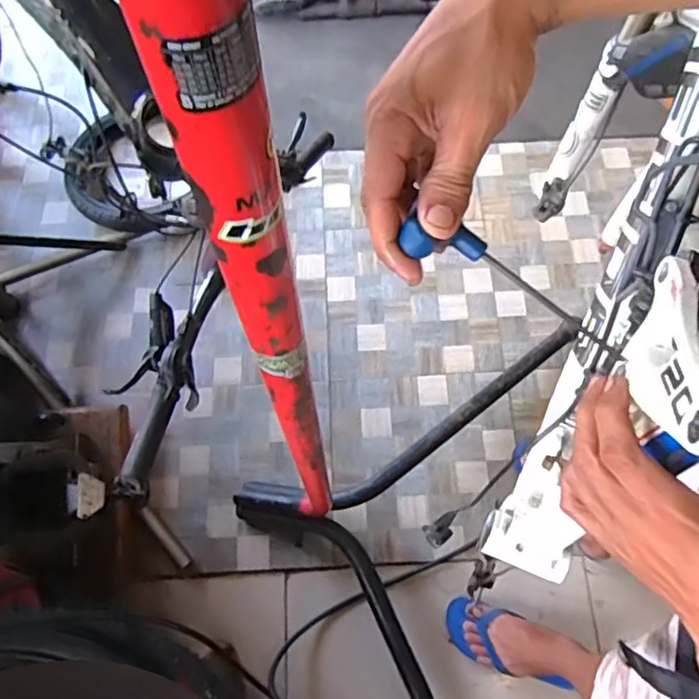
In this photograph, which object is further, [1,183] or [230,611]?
[1,183]

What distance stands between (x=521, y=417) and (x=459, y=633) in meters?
0.453

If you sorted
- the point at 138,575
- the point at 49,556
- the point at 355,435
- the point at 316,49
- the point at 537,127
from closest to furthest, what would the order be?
the point at 49,556 < the point at 138,575 < the point at 355,435 < the point at 537,127 < the point at 316,49

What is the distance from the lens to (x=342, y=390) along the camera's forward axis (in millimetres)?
1354

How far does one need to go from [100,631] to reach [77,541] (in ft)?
1.367

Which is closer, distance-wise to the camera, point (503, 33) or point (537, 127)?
point (503, 33)

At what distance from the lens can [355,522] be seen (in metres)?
1.246

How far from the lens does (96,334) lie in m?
1.443

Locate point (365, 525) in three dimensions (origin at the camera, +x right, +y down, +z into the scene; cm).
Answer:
(3.2, 35.8, 124.4)

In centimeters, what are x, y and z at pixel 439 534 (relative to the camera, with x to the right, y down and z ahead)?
(14.7, 30.2, 99.3)

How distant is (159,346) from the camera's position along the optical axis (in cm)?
77.9

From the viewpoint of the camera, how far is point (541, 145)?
156.8cm

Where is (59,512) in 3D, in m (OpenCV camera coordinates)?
(-0.509, 0.287, 1.073)

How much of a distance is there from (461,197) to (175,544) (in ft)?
3.668

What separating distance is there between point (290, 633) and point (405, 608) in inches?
8.91

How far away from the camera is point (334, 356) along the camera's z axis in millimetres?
1375

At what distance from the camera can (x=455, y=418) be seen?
1.225 metres

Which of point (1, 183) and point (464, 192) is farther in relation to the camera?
point (1, 183)

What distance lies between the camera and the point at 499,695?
3.650 feet

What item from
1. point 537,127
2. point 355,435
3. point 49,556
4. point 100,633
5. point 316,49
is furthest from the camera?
point 316,49

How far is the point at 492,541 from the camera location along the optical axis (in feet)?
1.798

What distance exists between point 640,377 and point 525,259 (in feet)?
4.038

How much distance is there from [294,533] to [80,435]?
463 mm
